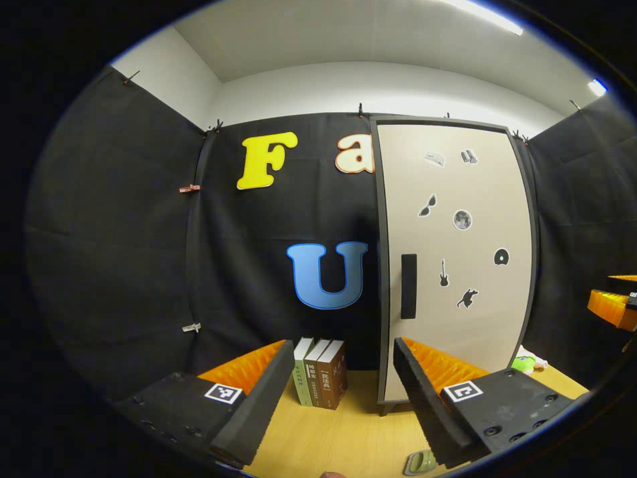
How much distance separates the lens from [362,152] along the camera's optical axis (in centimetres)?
86.4

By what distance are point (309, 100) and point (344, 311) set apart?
1205 millimetres

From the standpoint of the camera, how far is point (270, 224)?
880mm

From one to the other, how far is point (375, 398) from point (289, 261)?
0.705m

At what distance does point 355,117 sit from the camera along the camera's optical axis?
0.882 metres

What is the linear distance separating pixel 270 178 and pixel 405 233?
69.3cm

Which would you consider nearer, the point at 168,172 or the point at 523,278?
the point at 523,278

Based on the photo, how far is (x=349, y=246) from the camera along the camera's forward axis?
846 millimetres

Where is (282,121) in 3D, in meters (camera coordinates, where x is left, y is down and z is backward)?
(0.197, -0.666, -0.924)

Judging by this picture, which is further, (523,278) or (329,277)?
(329,277)

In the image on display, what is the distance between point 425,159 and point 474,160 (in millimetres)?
124

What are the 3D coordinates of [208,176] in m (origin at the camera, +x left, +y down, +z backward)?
(0.533, -0.332, -0.892)

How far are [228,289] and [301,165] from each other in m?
0.690

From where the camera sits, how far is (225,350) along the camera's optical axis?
0.830m

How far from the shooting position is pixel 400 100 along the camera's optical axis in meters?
0.844

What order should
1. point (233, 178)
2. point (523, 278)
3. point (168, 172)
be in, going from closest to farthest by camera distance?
point (523, 278)
point (168, 172)
point (233, 178)

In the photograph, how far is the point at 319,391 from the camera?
0.505m

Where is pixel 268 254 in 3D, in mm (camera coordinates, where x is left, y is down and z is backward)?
(209, 74, -881)

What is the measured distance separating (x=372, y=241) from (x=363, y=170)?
0.342m

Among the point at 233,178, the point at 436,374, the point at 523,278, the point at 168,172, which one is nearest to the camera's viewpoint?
the point at 436,374

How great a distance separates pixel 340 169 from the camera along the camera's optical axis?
87.4 cm

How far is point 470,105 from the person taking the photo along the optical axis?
2.445 ft

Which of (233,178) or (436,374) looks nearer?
(436,374)
